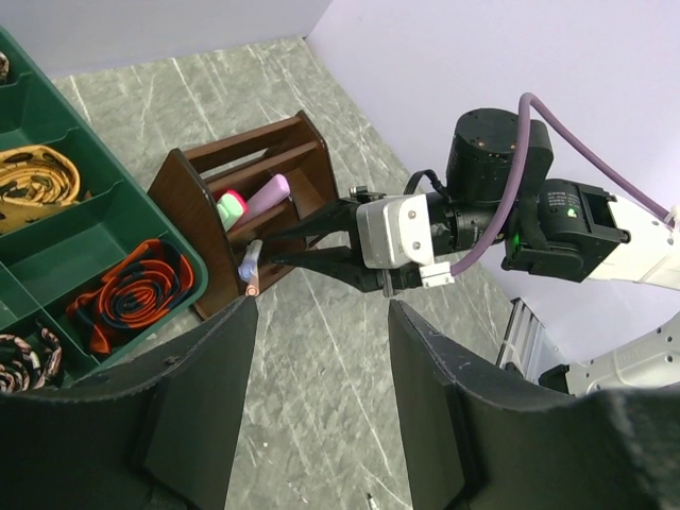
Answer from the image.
Is the gap between the camera and point (368, 36) smaller than 2000 mm? Answer: yes
Give the depth of point (222, 233) relative to the camera. Report lengths in millimetres. No need to be exact. Answer: approximately 358 mm
How far from the camera would you say point (519, 171) is in millimetres? No need to be exact. Answer: approximately 289 mm
How far into the scene is point (554, 237), counting from the camera in millimetres? No need to be exact. Answer: approximately 328 mm
